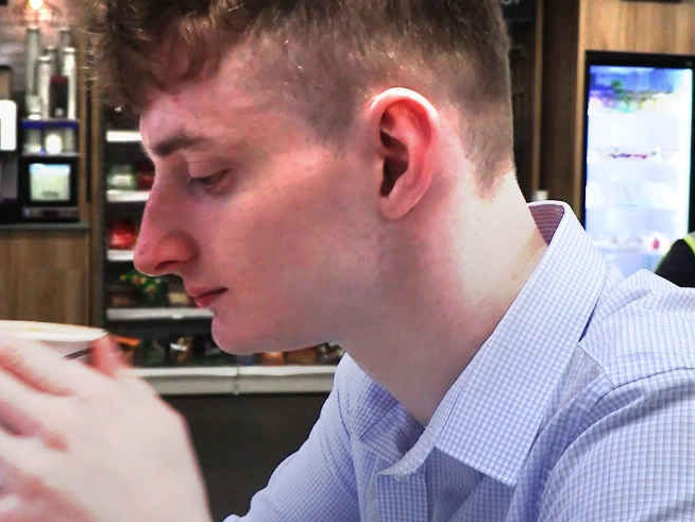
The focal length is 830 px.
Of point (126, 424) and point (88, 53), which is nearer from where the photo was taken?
point (126, 424)

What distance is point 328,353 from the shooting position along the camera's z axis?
5.94 m

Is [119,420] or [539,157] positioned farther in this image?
[539,157]

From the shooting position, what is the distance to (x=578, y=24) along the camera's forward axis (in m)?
5.64

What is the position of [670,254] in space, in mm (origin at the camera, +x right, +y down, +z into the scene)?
(993, -20, 2602)

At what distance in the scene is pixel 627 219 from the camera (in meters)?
6.30

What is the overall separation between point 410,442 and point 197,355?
16.0 feet

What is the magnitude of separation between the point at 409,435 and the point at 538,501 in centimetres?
24

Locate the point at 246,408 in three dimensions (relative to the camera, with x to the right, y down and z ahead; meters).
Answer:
(-0.67, 0.97, 5.51)

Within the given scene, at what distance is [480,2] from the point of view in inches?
37.9

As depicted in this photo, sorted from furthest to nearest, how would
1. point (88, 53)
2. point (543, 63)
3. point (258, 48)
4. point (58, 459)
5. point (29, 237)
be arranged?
point (543, 63)
point (29, 237)
point (88, 53)
point (258, 48)
point (58, 459)

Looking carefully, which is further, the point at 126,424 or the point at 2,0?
the point at 2,0

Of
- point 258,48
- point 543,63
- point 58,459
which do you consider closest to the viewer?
point 58,459

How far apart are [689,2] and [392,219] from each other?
574 centimetres

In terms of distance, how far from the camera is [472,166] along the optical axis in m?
0.95

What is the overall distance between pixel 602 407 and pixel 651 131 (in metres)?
5.77

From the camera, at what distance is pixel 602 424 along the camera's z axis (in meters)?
0.80

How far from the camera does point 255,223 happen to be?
0.85 metres

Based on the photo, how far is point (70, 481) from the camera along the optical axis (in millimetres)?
550

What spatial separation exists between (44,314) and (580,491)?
497cm

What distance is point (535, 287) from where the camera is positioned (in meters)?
0.96

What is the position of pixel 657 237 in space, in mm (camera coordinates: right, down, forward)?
(2211, -168, 6029)

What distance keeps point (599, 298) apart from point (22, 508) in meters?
0.68
